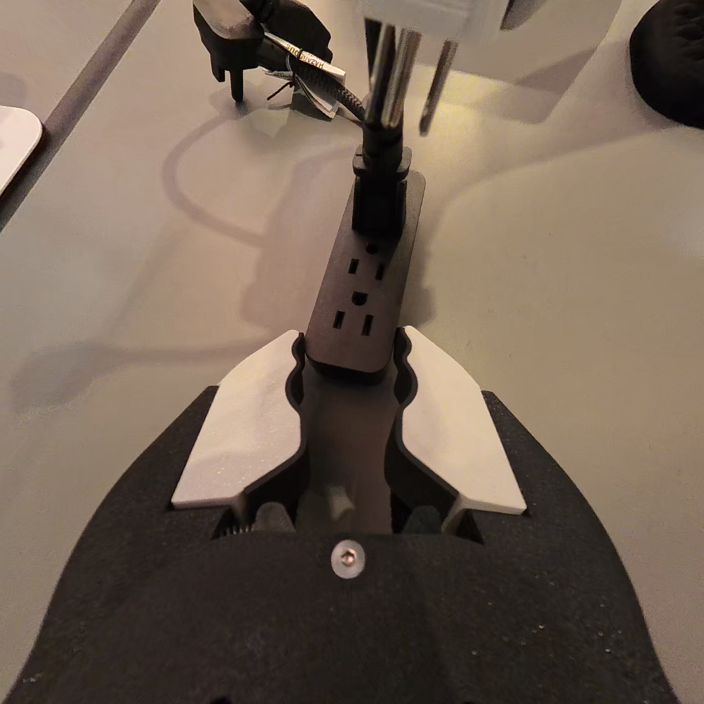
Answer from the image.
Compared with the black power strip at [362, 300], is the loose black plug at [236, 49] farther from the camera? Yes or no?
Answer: Yes
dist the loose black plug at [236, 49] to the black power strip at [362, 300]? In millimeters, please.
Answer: 178 mm
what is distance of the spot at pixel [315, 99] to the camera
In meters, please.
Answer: 0.202 m
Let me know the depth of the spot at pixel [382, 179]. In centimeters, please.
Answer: 11.4 cm
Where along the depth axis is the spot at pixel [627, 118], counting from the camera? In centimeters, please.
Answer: 20.1 cm
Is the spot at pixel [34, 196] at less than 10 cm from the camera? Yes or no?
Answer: No
